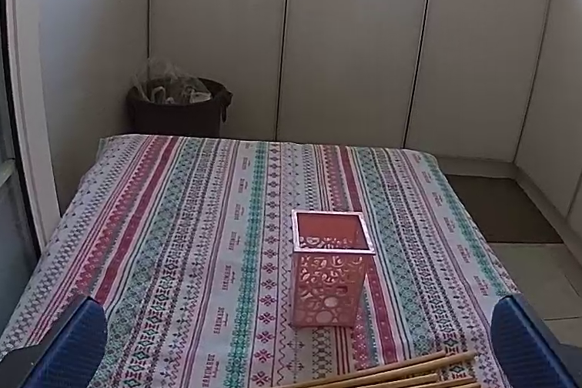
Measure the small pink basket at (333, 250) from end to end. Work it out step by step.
Physical size ≈ 12.3 cm
Edge pixels: (333, 211), (334, 324)
Size in the image = sqrt((334 - 333)^2 + (324 - 211)^2) = 113 px
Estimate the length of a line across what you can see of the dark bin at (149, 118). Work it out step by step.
Physical size ≈ 27.0 cm
Edge pixels: (127, 107), (227, 107)
Size in the image = 227 - 127 = 100 px
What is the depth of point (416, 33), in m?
1.355
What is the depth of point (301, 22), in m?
1.338
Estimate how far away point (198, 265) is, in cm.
56.3
